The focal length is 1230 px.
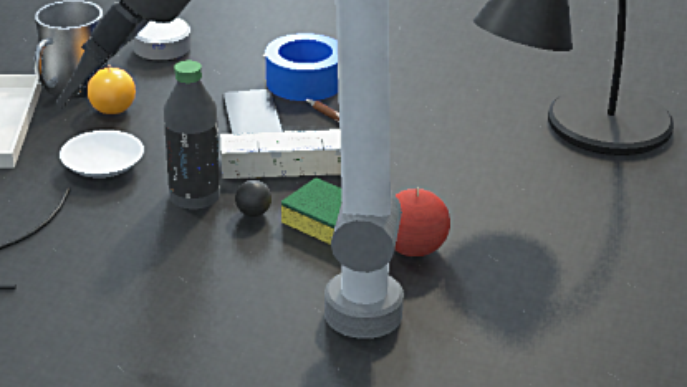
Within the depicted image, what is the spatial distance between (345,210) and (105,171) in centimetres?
42.9

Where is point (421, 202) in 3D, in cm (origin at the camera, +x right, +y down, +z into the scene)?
(8.5, 1.0, 135.4)

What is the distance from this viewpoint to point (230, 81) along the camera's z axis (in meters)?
1.729

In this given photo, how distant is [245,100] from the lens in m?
1.669

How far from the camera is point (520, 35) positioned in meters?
1.376

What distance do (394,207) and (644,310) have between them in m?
0.300

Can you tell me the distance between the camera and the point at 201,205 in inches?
57.41

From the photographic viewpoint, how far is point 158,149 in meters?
1.571

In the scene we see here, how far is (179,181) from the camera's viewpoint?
1.441m

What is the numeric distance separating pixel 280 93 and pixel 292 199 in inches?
11.94

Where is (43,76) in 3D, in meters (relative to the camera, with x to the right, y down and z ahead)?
(-0.400, -0.156, 1.637)

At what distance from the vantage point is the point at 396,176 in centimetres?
153.0

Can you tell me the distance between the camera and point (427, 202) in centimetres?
135.6

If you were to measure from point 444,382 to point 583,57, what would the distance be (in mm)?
755

